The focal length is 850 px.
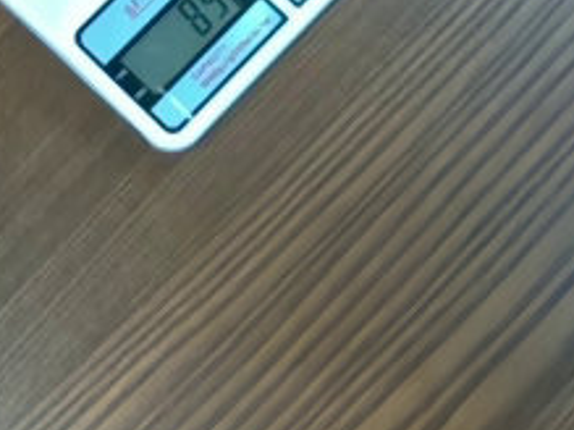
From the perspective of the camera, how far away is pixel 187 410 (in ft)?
1.083

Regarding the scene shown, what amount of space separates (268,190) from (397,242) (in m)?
0.056

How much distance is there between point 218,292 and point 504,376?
0.120m

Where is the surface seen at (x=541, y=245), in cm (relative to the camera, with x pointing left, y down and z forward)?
(-10.3, 1.3, 36.5)

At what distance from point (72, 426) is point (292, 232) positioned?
0.382 ft

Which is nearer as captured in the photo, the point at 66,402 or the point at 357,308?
the point at 66,402

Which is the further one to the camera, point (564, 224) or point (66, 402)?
point (564, 224)

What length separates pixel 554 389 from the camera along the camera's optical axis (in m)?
0.357

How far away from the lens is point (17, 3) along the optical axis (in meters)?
0.320

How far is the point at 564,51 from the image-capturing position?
380 millimetres

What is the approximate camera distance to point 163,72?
329mm

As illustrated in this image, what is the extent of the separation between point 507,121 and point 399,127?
4.6 cm

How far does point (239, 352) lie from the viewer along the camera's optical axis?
33.7 centimetres

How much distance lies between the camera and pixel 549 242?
36.6 centimetres

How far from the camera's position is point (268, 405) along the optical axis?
0.336 meters

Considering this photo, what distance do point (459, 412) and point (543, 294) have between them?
2.35 inches

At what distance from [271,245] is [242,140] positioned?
44mm

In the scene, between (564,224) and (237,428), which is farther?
(564,224)

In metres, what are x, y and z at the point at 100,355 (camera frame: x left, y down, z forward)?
(0.074, 0.055, 0.327)

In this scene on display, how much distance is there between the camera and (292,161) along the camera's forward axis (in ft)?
1.154

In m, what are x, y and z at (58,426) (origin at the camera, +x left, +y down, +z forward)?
(0.089, 0.082, 0.320)
